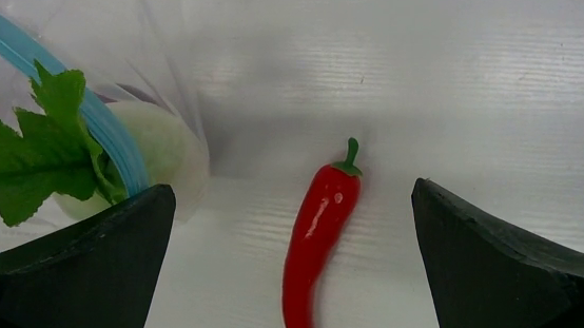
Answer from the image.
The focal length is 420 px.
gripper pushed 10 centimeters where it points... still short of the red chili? no
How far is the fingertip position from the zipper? 6.7 centimeters
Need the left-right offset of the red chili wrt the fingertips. right: 2.1 centimeters
